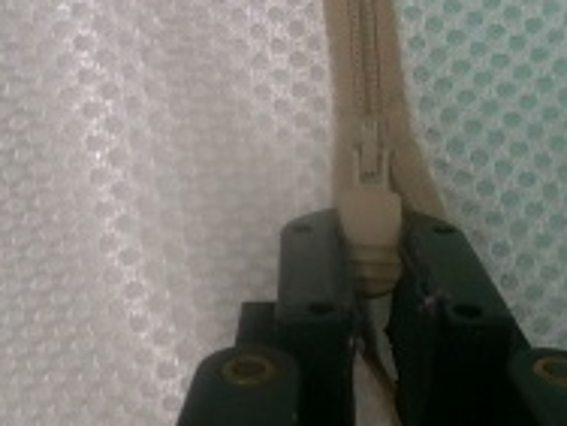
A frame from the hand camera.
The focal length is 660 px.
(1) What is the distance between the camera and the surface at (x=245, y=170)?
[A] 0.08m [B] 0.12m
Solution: B
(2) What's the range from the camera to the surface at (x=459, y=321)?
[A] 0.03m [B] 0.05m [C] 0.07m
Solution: C
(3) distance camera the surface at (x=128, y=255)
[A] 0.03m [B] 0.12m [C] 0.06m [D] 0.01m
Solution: B
